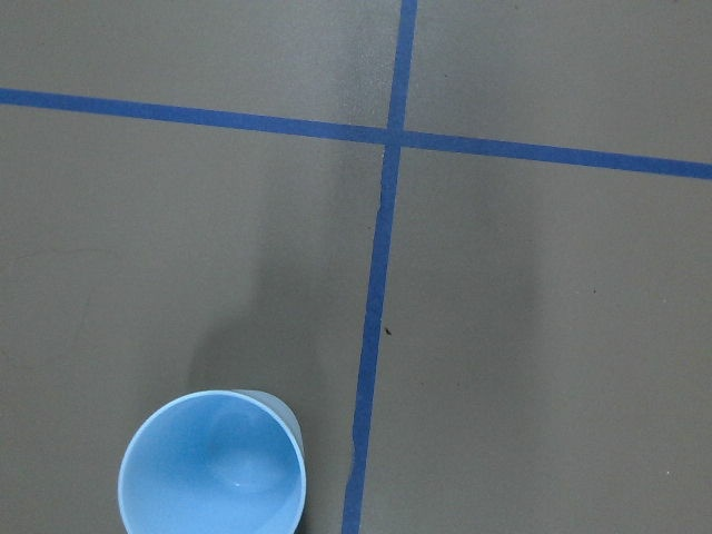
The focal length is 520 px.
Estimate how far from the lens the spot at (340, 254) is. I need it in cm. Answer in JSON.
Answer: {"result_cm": 30.8}
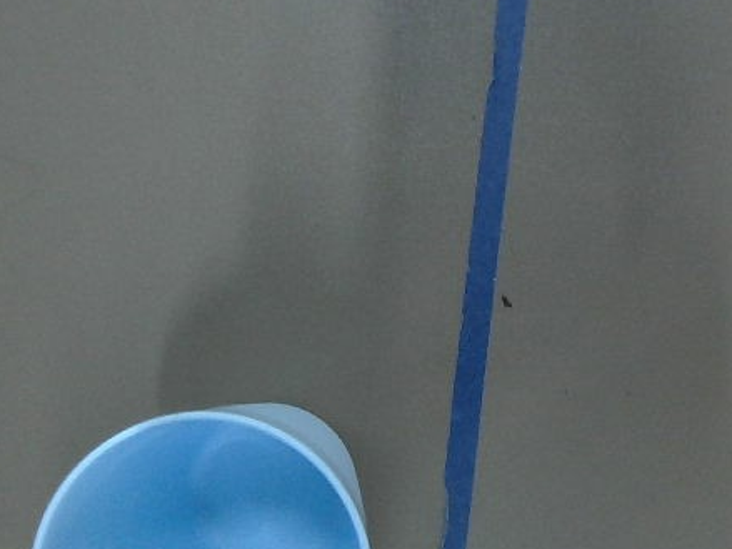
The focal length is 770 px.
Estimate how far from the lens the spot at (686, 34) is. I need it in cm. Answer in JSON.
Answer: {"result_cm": 25.3}
